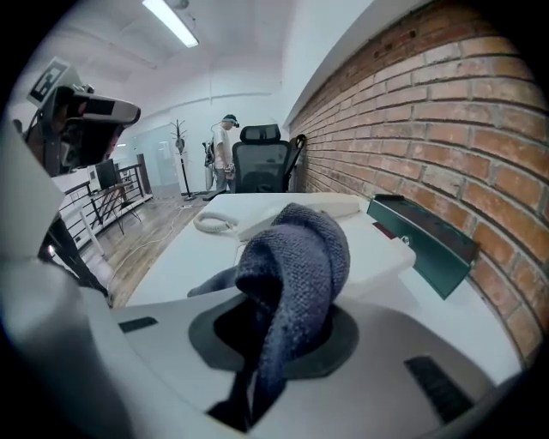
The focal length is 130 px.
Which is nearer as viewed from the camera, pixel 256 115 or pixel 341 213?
pixel 341 213

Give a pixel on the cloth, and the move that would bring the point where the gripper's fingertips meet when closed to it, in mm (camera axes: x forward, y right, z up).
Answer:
(296,254), offset (-42, 17, 35)

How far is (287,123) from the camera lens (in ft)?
6.675

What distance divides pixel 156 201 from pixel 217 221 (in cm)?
391.0

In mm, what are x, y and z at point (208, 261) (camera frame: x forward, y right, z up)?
(184, -108, -66)

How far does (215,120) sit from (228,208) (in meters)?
3.021

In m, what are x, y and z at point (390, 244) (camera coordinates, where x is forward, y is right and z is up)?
(0.121, 0.132, -0.030)

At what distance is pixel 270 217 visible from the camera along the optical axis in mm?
175

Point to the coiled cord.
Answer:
(214,221)

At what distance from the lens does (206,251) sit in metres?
0.203

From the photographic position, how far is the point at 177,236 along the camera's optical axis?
0.779 feet

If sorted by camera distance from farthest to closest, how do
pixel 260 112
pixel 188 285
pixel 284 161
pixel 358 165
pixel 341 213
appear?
pixel 260 112 > pixel 284 161 > pixel 358 165 > pixel 341 213 > pixel 188 285

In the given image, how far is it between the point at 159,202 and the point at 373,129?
3994mm

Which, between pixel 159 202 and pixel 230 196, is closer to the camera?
pixel 230 196

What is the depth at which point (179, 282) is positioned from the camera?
14.2 centimetres

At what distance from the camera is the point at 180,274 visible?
0.504 feet

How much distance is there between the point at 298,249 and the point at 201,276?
160 mm

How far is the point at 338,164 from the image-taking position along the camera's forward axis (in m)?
0.690

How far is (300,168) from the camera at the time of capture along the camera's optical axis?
1.576 metres
